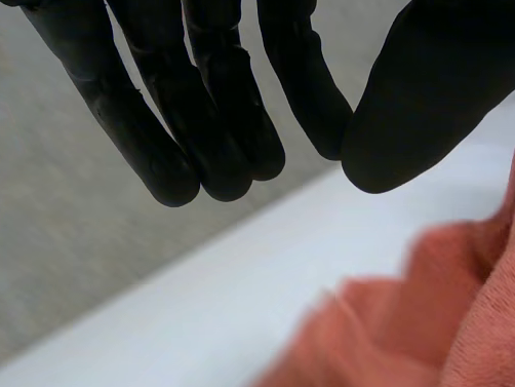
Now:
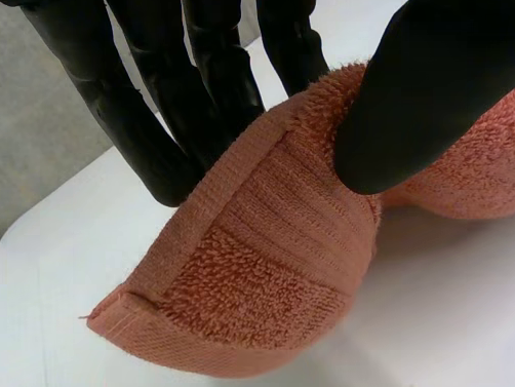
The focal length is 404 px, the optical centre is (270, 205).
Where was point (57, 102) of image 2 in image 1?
[52, 262]
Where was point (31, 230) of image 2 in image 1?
out of view
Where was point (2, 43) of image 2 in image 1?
[13, 209]
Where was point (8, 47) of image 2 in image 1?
[18, 213]
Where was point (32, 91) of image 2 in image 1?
[30, 252]
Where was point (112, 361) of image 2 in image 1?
out of view
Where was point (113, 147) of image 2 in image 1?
[98, 309]
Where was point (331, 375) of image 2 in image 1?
out of view
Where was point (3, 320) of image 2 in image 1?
out of view
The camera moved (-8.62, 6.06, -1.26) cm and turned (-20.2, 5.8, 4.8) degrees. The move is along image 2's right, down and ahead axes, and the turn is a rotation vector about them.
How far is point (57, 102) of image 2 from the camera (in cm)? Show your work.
Match in image 1: (52, 262)
Lens distortion: small
Without the rotation = (52, 262) rotated by (20.2, -5.8, -4.8) degrees = (-6, 138)
Shift in x = -6 - 57 = -63 px
Pixels from centre = -6 - 270 = -276 px
Depth = (focal length * move right - pixels from centre * move ahead) / shift = (404 * (-8.62) - (-276) * (-1.26)) / (-63) = (-3482.48 - 347.76) / (-63) = -3830.24 / (-63) = 60.8 cm
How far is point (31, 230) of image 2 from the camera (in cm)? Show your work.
Match in image 1: out of view, so can't triangulate
Depth ~ 59.9 cm
